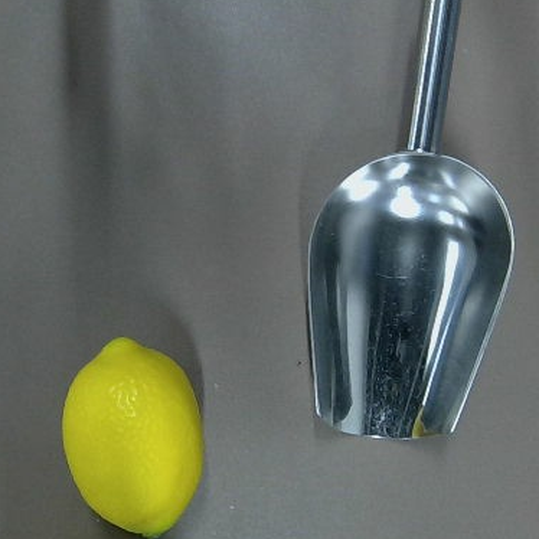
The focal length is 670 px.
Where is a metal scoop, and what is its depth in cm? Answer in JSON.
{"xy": [410, 239], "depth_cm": 32.2}
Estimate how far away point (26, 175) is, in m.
0.356
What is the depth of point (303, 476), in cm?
35.1
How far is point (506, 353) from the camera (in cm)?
35.3
